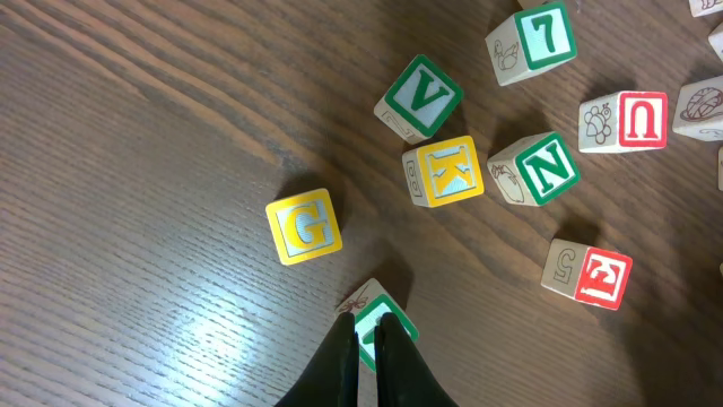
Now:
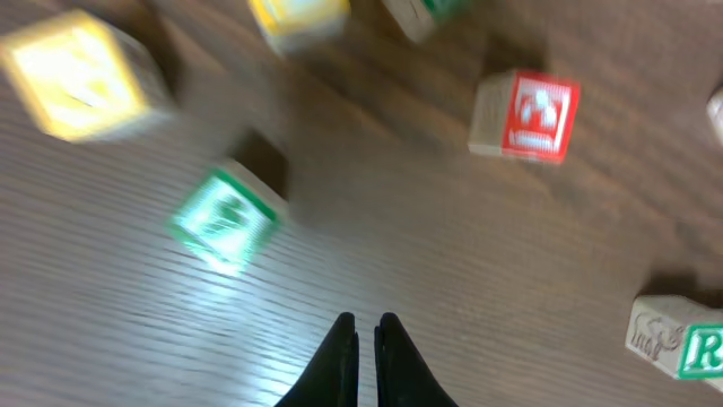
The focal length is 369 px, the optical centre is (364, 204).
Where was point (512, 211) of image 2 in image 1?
[569, 336]
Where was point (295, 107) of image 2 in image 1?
[422, 244]
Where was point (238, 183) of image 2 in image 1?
[394, 306]
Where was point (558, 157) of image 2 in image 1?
[615, 307]
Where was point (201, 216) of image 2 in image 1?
[365, 326]
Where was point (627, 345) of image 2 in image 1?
out of view
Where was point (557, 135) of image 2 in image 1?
[615, 290]
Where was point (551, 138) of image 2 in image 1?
[611, 292]
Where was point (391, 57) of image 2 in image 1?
[493, 214]
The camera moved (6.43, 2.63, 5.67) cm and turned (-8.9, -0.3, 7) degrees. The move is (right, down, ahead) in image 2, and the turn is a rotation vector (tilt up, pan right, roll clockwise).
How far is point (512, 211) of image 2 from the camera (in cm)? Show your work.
Same point in image 1: (569, 336)
Lens distortion: small
Without the rotation = (569, 336) rotated by (8.9, 0.3, -7) degrees = (575, 250)
Disparity in x = 575 − 512 = 63 px
Pixels from centre = 575 − 364 = 211 px
Depth = (focal length × move right − pixels from centre × move ahead) ÷ disparity = (369 × 6.43 − 211 × 5.67) ÷ 63 = (2372.67 − 1196.37) ÷ 63 = 1176.3 ÷ 63 = 18.7 cm
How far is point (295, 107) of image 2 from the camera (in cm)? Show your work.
Same point in image 1: (422, 244)
Lens distortion: small
Without the rotation = (422, 244) rotated by (8.9, 0.3, -7) degrees = (425, 179)
Disparity in x = 425 − 295 = 130 px
Pixels from centre = 425 − 364 = 61 px
Depth = (focal length × move right − pixels from centre × move ahead) ÷ disparity = (369 × 6.43 − 61 × 5.67) ÷ 130 = (2372.67 − 345.87) ÷ 130 = 2026.8 ÷ 130 = 15.6 cm
